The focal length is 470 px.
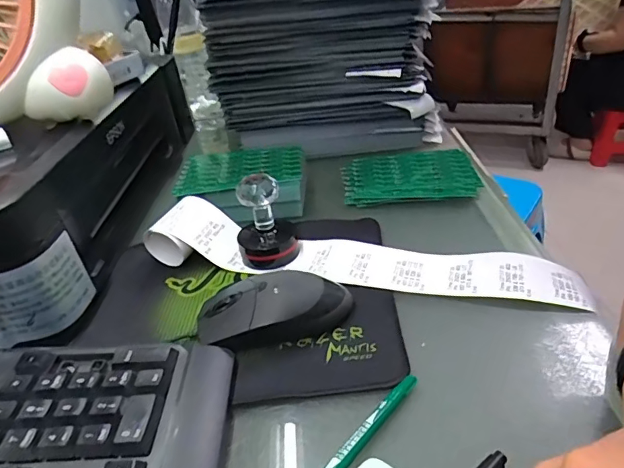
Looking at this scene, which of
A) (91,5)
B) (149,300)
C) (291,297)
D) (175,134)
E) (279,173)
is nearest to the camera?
(291,297)

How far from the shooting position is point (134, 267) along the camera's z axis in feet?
1.493

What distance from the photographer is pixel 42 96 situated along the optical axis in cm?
40.2

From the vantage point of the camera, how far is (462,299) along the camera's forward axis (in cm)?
35.5

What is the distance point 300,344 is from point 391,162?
0.295 m

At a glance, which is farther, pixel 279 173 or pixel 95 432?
pixel 279 173

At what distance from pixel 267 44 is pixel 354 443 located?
1.496 ft

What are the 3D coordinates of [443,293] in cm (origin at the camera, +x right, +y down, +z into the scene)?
(10.5, 4.8, 36.3)

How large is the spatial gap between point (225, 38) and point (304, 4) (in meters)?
0.099

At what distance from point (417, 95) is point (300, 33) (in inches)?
6.10

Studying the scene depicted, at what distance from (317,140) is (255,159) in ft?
0.364

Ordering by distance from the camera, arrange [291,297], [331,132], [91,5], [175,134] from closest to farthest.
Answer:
[291,297]
[331,132]
[175,134]
[91,5]

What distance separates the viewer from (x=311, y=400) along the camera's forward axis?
0.294 metres

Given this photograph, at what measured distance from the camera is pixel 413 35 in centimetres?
54.2

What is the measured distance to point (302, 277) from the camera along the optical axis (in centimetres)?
35.8

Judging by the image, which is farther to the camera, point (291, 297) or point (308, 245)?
point (308, 245)

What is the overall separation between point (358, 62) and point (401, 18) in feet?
0.217

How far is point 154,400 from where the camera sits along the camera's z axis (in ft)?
0.903

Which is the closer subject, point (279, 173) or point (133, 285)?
point (133, 285)

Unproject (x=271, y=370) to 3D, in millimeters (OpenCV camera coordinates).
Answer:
(-27, 94, 318)

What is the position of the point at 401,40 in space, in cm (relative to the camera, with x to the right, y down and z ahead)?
(10.4, -22.1, 53.9)

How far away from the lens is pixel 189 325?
36.8 centimetres

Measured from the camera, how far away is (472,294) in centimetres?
35.4
